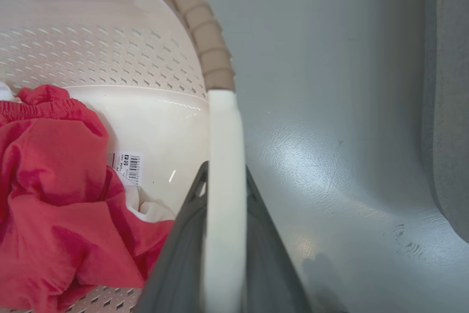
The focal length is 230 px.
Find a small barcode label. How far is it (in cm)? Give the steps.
Location: (126, 161)
Endpoints: (111, 166), (141, 169)
Apparent span = √((141 − 111)² + (169 − 166)²) = 30 px
Physical span ≈ 2.9 cm
Distance from the camera = focal length × physical span / apparent span = 230 × 2.9 / 30 = 22.2 cm
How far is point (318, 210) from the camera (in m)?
0.34
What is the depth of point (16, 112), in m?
0.20
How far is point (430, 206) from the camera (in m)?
0.30
